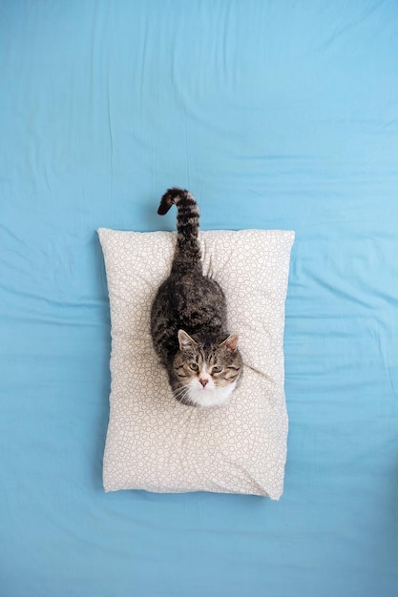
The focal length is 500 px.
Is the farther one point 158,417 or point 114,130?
point 114,130

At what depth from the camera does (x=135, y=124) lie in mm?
1848

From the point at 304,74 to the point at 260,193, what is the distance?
1.56 feet

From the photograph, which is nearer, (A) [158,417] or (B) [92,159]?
(A) [158,417]

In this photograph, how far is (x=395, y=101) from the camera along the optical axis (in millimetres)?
1779

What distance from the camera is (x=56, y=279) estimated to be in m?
1.79

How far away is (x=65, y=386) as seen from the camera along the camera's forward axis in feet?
5.66

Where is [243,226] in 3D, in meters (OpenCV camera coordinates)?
(0.16, -0.26, 1.77)

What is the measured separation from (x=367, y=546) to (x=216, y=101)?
160cm

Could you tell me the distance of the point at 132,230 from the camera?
1.79 meters

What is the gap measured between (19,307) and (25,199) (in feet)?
1.32

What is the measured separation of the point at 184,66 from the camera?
1854 millimetres

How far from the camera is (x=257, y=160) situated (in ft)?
5.87

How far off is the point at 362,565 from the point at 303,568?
7.2 inches

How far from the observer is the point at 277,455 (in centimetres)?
153

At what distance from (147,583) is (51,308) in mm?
969

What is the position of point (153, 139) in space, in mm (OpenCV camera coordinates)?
(-169, -588, 1835)

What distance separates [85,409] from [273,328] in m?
0.70

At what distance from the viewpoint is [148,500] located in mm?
1638

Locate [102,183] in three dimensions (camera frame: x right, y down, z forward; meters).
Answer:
(-0.36, -0.42, 1.83)
